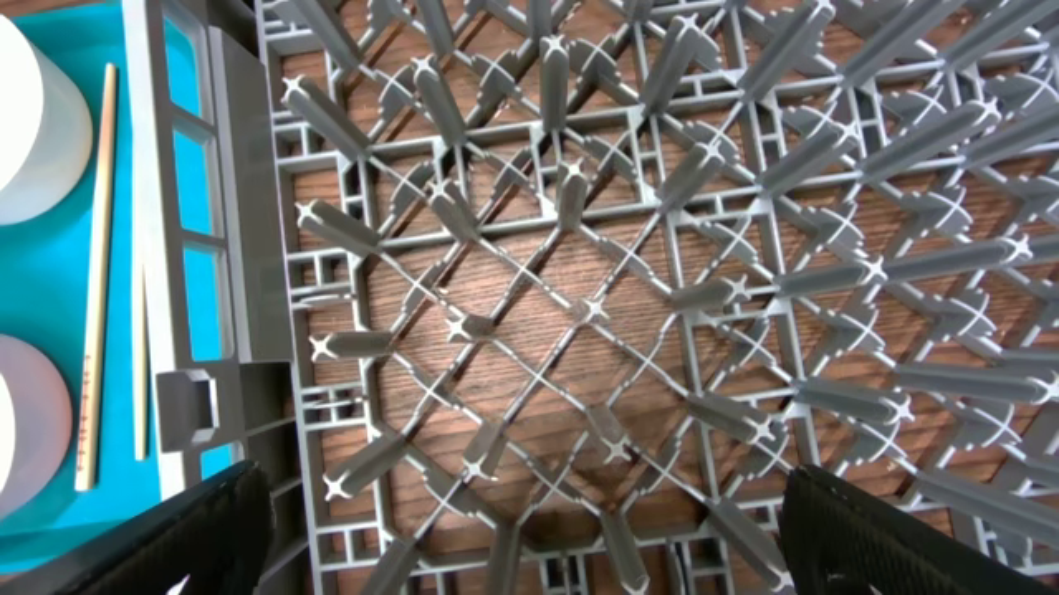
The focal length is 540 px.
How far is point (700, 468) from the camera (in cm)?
27.7
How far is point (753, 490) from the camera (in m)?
0.271
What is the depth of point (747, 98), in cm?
27.9
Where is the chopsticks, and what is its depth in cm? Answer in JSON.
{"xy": [98, 281], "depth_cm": 29.6}
